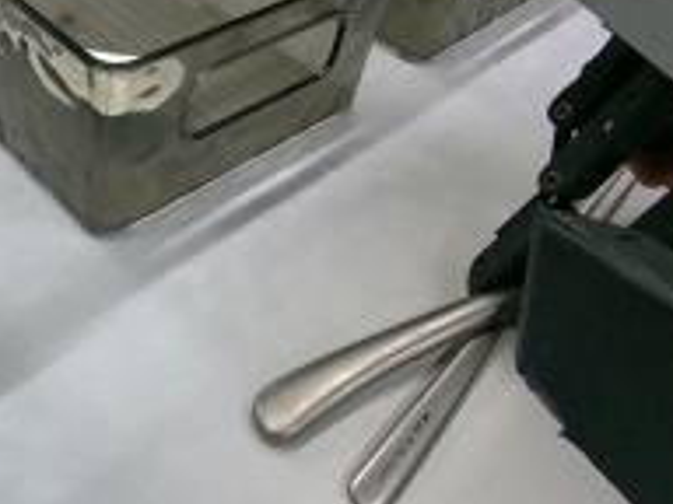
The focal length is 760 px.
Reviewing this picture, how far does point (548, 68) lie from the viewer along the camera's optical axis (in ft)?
1.377

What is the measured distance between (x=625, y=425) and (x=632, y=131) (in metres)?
0.179

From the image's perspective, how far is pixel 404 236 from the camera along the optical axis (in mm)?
306

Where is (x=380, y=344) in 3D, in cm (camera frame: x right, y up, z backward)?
(1.3, -3.0, -25.9)

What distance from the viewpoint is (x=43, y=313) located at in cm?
23.9

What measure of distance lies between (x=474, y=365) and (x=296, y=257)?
7.1 centimetres

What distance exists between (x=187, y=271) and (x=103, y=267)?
3.0 centimetres

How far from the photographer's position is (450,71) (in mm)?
397

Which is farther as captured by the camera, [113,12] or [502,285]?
[113,12]

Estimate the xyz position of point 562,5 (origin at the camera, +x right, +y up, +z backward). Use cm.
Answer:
(12.9, 14.6, -47.1)

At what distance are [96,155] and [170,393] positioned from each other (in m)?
0.080

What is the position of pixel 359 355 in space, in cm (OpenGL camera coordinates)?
(0.6, -3.3, -25.5)

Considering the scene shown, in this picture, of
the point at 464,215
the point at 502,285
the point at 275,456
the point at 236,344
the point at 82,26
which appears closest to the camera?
the point at 275,456

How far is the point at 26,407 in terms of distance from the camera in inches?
8.47

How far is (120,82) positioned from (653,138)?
16.2cm

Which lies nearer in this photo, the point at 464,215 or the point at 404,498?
the point at 404,498

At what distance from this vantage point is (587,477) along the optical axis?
0.252 metres

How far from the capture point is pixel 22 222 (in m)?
0.263

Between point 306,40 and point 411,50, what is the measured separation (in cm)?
6.4

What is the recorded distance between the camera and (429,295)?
0.287m

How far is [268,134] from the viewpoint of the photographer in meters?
0.311

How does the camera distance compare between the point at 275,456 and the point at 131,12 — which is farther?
the point at 131,12

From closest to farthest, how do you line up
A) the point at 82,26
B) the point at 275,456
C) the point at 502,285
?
the point at 275,456, the point at 502,285, the point at 82,26
